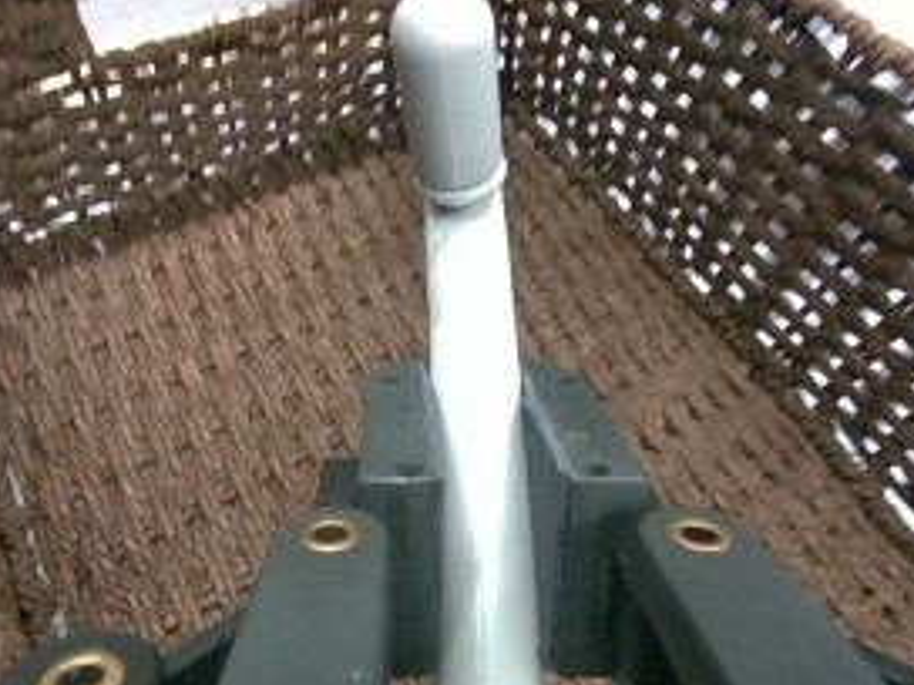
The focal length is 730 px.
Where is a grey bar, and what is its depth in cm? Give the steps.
Position in the image: (465, 303)
Endpoints: (433, 372), (520, 366)
Apparent span = √((520 - 433)² + (372 - 366)²) = 87 px
True span ≈ 1.3 cm
Distance from the camera = focal length · true span / apparent span = 730 · 1.3 / 87 = 10.9 cm
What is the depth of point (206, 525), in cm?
22.1
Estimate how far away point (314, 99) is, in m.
0.294
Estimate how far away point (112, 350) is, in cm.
25.4
